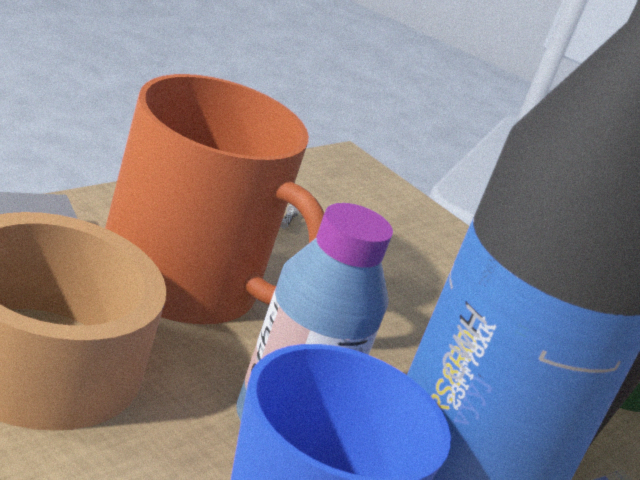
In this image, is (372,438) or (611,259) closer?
(611,259)

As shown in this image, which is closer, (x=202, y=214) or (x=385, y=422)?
(x=385, y=422)

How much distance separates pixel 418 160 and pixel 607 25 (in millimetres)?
1031

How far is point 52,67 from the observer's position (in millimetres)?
2633

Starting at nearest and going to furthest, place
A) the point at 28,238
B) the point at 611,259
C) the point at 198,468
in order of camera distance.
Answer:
the point at 611,259 → the point at 198,468 → the point at 28,238

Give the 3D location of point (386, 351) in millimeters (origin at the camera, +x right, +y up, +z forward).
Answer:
(35, -58, 642)

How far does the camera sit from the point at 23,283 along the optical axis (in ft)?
1.87

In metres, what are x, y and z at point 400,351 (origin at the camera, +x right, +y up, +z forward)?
(0.042, -0.059, 0.646)

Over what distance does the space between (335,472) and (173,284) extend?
215 mm

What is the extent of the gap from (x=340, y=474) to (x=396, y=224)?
37.8 cm

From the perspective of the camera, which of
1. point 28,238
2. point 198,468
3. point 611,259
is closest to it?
point 611,259

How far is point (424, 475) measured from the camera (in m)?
0.42

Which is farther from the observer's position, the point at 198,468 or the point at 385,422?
the point at 198,468

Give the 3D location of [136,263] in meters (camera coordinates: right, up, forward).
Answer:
(-0.082, -0.011, 0.552)

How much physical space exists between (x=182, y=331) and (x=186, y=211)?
0.06m

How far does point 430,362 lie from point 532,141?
97 millimetres

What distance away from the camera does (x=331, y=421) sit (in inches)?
18.74

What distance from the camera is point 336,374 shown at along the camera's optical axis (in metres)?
0.47

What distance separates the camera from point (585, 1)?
1.79 m

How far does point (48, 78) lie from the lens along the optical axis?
2.58 m

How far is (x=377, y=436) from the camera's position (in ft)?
1.54

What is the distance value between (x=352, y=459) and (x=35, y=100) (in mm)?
2116

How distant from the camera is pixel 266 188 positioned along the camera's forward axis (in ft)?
1.91
